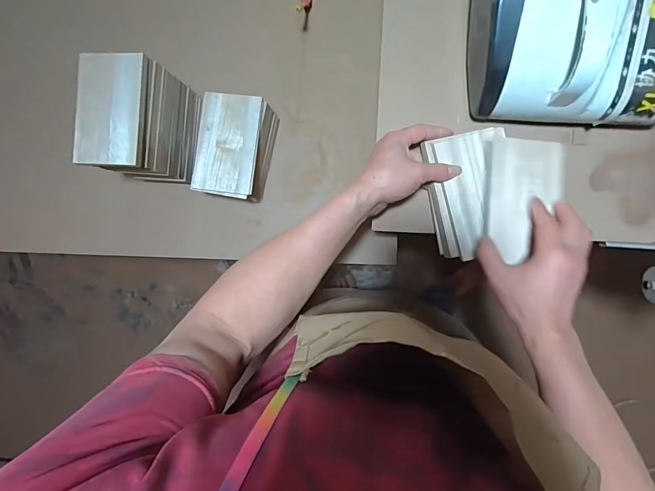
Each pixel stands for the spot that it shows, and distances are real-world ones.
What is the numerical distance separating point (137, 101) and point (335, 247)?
0.36 m

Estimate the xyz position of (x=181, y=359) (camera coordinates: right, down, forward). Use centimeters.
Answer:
(-11.1, 8.7, 28.7)

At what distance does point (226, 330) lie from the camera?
1.216ft

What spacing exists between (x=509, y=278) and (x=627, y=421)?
4.806 ft

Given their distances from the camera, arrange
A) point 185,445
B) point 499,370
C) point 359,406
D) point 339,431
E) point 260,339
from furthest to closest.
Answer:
point 260,339 > point 499,370 > point 359,406 > point 339,431 > point 185,445

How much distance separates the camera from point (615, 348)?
57.39 inches

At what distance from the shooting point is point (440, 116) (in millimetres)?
549

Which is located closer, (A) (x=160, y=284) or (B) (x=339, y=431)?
(B) (x=339, y=431)

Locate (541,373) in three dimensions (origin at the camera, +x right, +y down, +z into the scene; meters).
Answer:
(0.229, 0.137, 0.402)

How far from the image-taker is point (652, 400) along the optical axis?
1378 mm

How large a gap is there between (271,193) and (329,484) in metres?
0.58

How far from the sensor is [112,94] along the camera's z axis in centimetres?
53.7

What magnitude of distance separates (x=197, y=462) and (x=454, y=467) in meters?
0.15

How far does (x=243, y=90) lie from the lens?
0.84m

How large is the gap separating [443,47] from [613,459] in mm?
539

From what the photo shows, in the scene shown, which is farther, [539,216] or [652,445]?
[652,445]

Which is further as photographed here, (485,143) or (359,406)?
(485,143)

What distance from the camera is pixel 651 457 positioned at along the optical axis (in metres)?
1.36

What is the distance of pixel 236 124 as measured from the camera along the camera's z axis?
2.033 ft

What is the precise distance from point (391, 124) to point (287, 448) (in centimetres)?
47.0

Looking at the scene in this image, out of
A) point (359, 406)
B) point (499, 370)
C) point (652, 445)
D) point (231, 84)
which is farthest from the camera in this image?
point (652, 445)

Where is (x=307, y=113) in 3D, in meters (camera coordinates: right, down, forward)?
(-0.038, -0.253, 0.720)

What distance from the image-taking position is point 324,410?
0.24 meters
